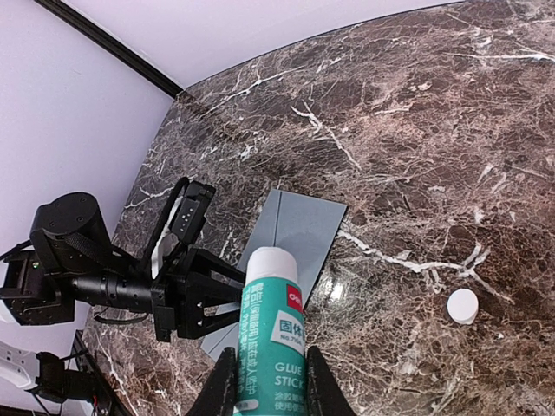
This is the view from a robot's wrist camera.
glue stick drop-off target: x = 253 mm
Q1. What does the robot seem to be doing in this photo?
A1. A gripper near the camera seems to be holding a glue stick over a marble surface, while another robot arm reaches in from the left.

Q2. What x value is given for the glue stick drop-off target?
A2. 253 mm

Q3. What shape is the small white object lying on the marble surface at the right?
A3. It is round, like a small disc or cap.

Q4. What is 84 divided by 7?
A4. 12

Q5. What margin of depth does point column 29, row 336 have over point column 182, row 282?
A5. By about 0.276 m.

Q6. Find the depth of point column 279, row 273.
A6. It's 0.109 m away.

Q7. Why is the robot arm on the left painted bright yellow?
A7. The robot arm on the left is not yellow; it is mostly black.

